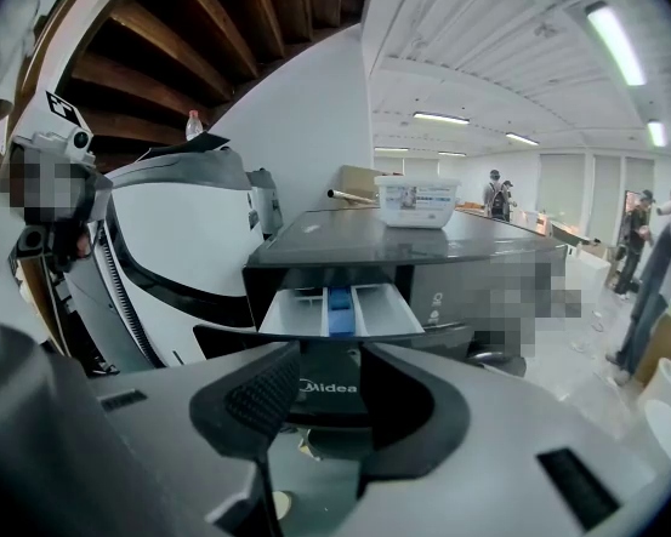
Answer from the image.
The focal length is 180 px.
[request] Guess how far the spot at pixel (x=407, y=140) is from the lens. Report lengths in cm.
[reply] 401
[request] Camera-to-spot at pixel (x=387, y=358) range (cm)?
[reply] 8
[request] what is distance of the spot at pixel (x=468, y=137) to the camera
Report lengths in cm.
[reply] 357
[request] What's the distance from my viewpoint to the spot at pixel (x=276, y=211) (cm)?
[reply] 120
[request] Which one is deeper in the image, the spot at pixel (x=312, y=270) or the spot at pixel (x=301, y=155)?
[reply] spot at pixel (x=301, y=155)
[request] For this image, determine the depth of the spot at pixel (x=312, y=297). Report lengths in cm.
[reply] 24
